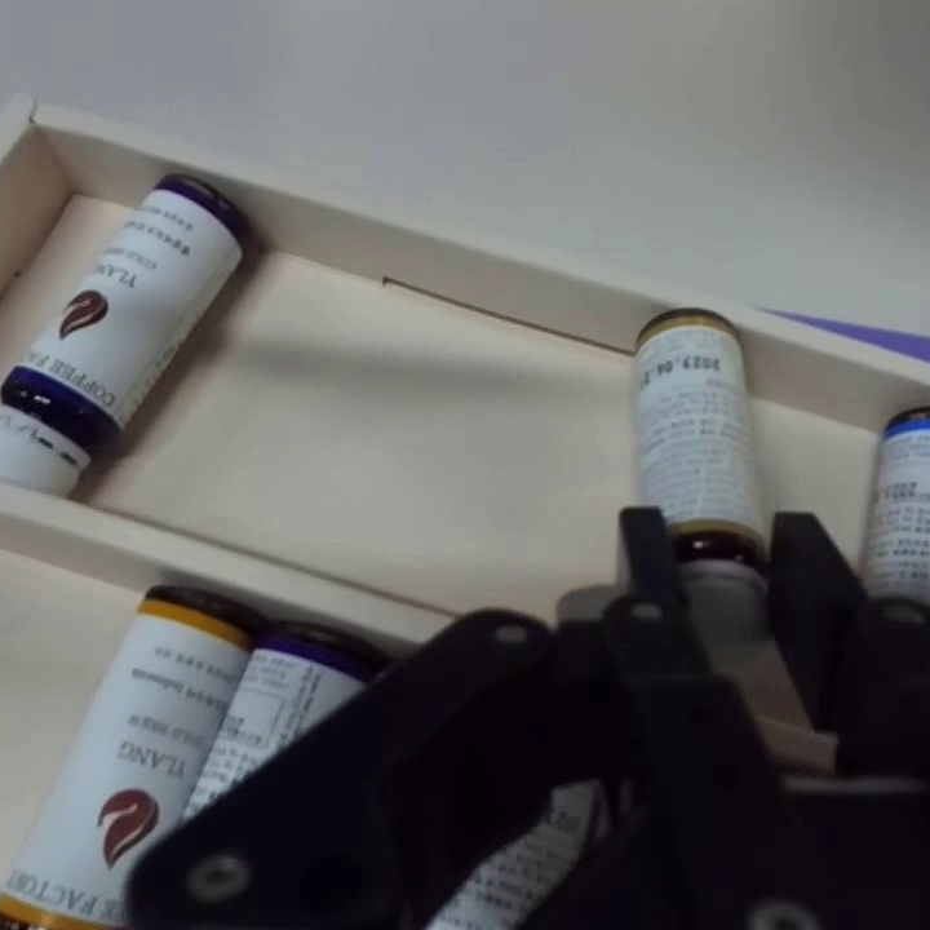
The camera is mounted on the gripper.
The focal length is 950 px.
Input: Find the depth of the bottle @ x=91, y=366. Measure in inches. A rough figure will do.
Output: 8 in
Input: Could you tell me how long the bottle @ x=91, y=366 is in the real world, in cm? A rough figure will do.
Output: 8 cm
